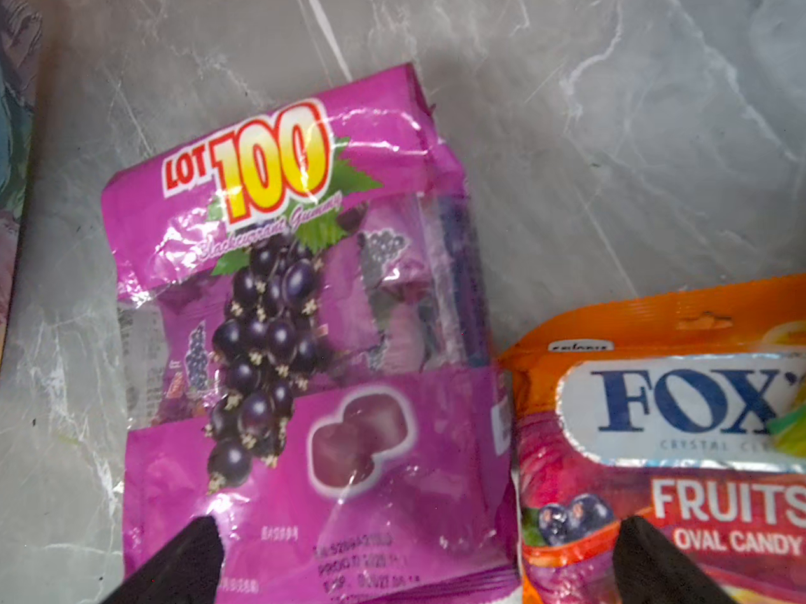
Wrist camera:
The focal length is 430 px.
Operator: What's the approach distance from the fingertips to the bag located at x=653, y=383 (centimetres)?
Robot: 5.6 centimetres
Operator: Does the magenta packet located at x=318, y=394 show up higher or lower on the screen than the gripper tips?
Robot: higher
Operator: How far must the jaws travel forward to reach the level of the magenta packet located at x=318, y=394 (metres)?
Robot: 0.045 metres
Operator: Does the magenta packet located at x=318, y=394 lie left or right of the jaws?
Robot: left
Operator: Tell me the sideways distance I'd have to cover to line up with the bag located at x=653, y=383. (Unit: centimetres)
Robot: right by 7.9 centimetres
